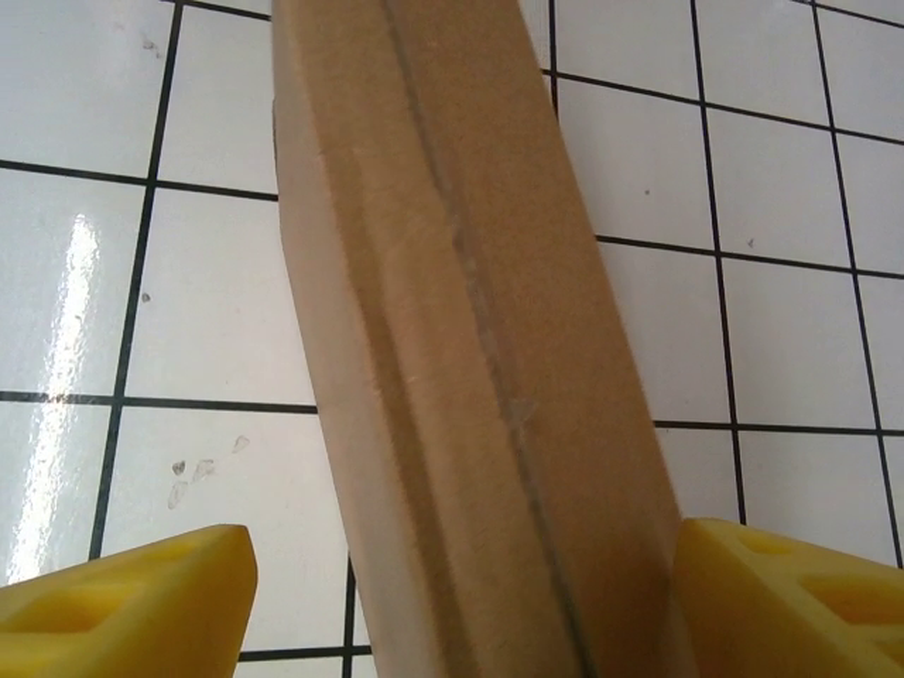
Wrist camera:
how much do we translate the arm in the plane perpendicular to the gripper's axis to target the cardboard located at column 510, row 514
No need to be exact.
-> right: 7 mm, up: 10 mm
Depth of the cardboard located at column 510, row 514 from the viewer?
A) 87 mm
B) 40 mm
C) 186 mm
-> A)
